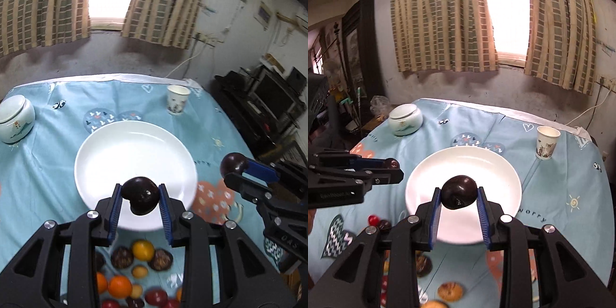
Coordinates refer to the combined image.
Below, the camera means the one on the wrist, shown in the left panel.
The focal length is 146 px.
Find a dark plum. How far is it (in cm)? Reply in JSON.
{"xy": [140, 198], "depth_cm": 10.8}
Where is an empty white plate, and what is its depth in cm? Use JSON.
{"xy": [135, 147], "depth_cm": 34.4}
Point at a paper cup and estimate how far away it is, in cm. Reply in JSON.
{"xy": [177, 99], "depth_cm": 40.5}
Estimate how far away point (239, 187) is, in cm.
10.9
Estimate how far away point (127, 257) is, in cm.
19.3
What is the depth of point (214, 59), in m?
0.949
